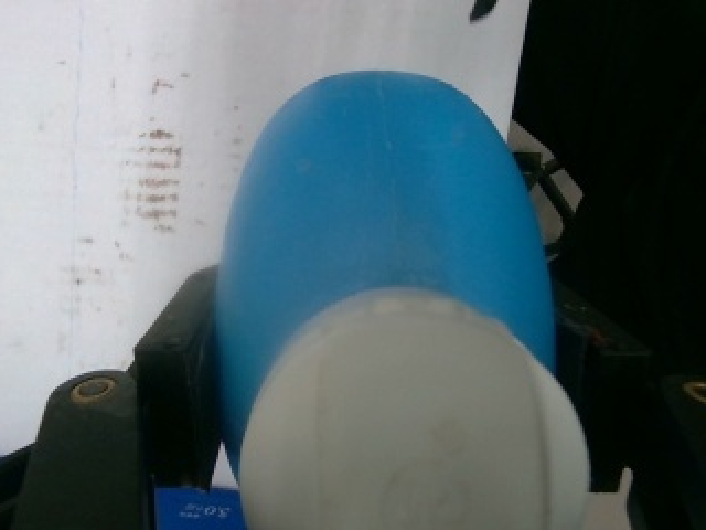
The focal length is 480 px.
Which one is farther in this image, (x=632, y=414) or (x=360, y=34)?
(x=360, y=34)

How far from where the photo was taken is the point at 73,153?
1.082ft

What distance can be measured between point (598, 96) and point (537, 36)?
81mm

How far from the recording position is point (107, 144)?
1.080 ft

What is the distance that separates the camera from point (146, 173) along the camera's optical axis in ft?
1.091

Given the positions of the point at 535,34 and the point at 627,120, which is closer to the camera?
the point at 627,120

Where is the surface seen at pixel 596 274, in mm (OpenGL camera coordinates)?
(224, -9, -457)

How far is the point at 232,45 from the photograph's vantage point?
1.058 ft

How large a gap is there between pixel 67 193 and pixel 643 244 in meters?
0.457

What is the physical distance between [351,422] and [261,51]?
0.327 m

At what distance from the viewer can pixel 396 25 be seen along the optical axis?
0.324 m

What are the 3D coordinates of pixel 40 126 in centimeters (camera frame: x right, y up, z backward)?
(-22.4, 9.9, -32.7)

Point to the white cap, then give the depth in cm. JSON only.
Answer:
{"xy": [415, 427], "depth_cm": 4.6}

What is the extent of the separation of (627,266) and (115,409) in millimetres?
454

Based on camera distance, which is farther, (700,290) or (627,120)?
(627,120)

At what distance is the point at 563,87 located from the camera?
459 millimetres

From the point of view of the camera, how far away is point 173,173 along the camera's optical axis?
0.333 metres

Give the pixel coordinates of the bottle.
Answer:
(382,221)

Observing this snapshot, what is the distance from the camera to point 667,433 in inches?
2.49
